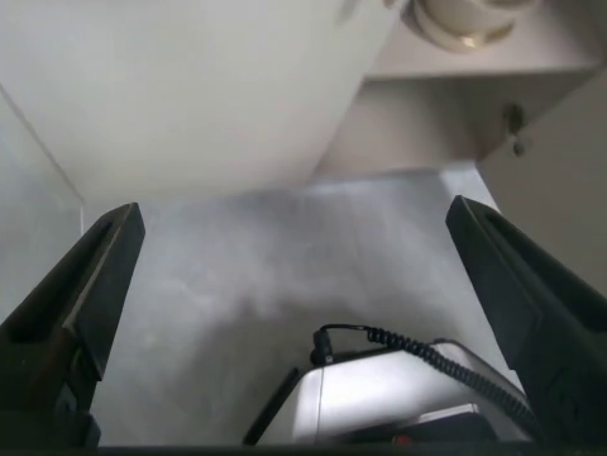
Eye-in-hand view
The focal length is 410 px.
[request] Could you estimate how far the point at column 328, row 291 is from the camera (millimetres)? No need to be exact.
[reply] 840 millimeters.
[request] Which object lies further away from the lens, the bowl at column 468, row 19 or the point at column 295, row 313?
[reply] The point at column 295, row 313.
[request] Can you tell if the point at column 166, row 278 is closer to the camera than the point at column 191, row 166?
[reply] No.
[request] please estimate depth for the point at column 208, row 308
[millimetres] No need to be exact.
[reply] 768 millimeters.
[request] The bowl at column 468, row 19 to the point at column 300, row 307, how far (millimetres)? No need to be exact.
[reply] 544 millimeters.
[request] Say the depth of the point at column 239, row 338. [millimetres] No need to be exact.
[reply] 766 millimeters.
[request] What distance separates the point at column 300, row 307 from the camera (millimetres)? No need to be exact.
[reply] 816 millimeters.
